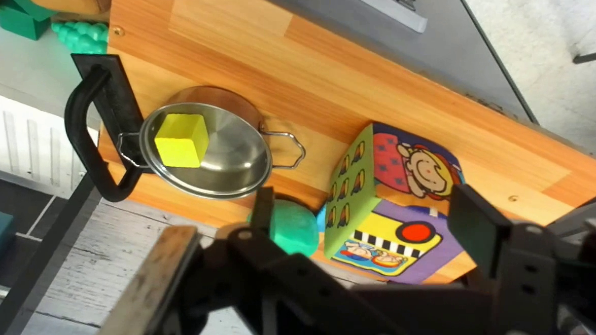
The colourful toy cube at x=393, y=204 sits 22.2 cm from the camera.
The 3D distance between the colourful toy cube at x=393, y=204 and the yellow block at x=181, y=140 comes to 15.4 cm.
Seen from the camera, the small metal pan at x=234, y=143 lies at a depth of 30.3 cm.
